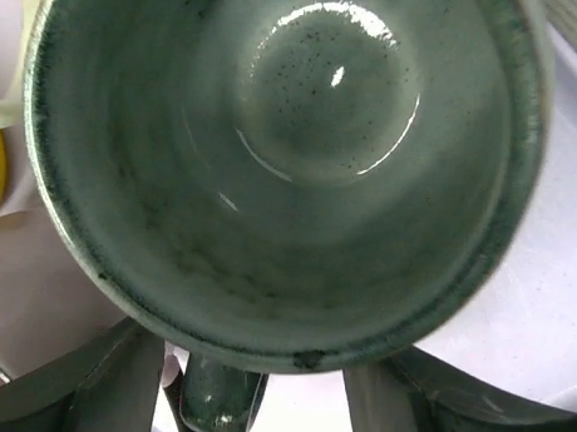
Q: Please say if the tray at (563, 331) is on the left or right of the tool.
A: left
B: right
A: B: right
